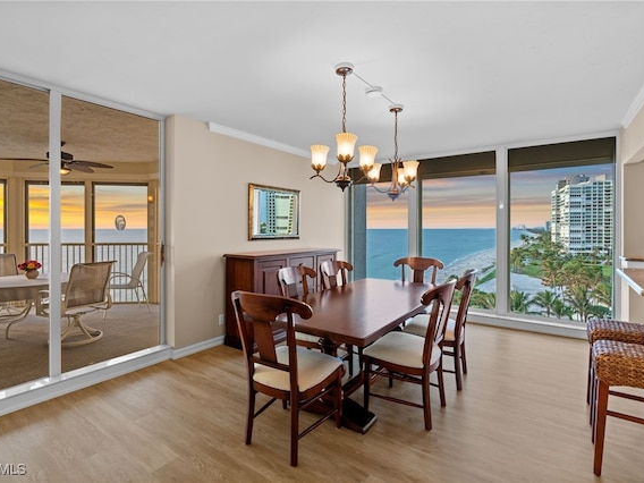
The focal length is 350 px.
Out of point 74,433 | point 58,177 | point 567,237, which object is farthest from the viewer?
point 567,237

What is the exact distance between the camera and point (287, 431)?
7.48ft

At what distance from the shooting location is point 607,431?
2.35m

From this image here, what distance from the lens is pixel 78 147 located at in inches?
173

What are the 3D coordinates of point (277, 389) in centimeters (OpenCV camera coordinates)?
(-26, 86, 201)

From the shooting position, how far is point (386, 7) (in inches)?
71.5

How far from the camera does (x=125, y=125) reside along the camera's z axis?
3757mm

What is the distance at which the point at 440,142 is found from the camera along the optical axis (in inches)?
185

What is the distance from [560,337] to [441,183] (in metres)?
2.58

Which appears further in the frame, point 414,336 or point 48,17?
point 414,336

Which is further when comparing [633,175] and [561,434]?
[633,175]

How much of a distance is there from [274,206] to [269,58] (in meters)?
2.54

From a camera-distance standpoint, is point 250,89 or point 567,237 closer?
point 250,89

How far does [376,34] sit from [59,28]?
1856 millimetres

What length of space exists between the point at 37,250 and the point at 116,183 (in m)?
1.18

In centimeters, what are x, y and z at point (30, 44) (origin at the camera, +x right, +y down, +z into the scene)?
(-184, -124, 213)

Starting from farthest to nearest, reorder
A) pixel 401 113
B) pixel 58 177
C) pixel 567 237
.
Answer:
pixel 567 237, pixel 401 113, pixel 58 177

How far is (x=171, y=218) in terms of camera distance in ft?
11.6

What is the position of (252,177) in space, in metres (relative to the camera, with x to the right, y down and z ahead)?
(-0.89, -0.81, 4.38)

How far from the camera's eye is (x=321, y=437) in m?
2.22

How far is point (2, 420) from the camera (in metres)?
2.34

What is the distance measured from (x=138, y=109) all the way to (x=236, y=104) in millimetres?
977

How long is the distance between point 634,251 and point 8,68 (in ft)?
19.5
